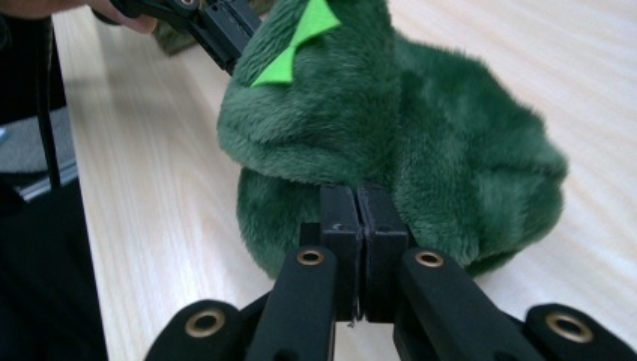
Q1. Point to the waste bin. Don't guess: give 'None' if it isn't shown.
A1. None

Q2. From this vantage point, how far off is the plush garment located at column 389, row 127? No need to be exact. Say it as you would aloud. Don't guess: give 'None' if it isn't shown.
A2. Ninety-eight millimetres

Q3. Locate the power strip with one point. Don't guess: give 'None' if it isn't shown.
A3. None

